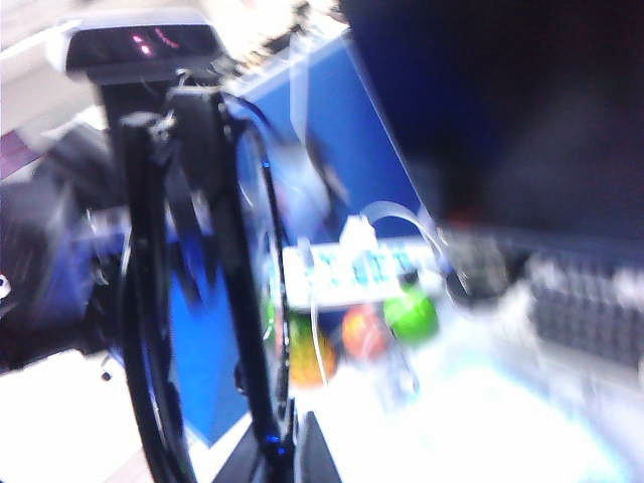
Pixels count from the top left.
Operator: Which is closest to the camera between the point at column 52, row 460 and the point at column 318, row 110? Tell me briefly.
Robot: The point at column 318, row 110 is closest.
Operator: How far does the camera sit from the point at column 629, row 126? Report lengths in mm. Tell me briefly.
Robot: I'd say 340 mm.
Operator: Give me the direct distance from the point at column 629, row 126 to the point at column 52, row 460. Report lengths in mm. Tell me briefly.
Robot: About 3229 mm, straight-line.
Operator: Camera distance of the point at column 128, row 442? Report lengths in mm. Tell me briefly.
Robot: Roughly 2449 mm.
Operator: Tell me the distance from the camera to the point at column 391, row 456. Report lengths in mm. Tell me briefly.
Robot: 581 mm, roughly.
